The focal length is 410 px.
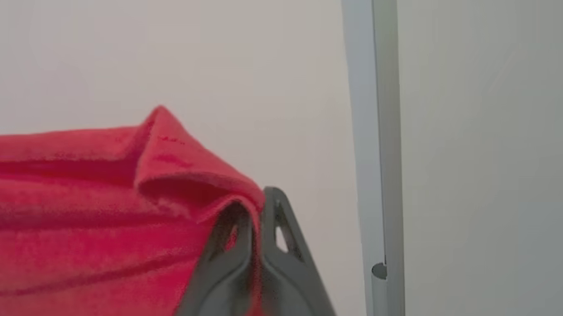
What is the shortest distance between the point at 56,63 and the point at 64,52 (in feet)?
0.038

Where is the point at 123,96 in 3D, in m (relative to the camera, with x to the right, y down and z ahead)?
(-0.137, -0.053, 0.341)

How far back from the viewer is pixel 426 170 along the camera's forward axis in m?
0.422

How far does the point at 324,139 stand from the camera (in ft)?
1.190

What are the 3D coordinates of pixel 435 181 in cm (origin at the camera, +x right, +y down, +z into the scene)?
(15.2, 2.3, 42.3)

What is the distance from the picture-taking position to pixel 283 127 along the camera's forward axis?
0.353 metres

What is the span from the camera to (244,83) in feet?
1.117

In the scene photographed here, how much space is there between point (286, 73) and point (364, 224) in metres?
0.168

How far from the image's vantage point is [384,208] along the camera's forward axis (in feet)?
1.350

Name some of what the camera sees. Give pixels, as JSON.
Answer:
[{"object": "white pole", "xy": [368, 79]}]

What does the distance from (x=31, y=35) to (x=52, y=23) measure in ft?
0.071

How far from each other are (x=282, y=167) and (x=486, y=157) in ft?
0.691

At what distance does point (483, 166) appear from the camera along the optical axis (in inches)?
16.60

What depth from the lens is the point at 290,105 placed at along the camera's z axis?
13.66 inches

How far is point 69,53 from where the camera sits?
13.01 inches
